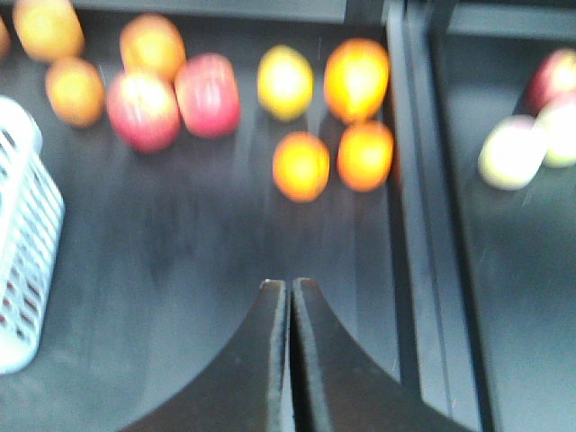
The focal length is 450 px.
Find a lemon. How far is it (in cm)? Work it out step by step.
Pixel: (284, 72)
Edge pixels: (257, 83), (312, 83)
Size in pixels = 312 − 257 = 55 px
Real size ≈ 8.0 cm
Depth = focal length × real size / size in pixels = 450 × 8.0 / 55 = 65.5 cm
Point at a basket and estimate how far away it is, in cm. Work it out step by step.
Pixel: (31, 198)
Edge pixels: (31, 118), (31, 359)
Size in pixels = 359 − 118 = 241 px
Real size ≈ 26.1 cm
Depth = focal length × real size / size in pixels = 450 × 26.1 / 241 = 48.7 cm
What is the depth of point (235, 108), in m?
0.63
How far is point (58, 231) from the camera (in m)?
0.56
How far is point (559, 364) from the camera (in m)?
0.51
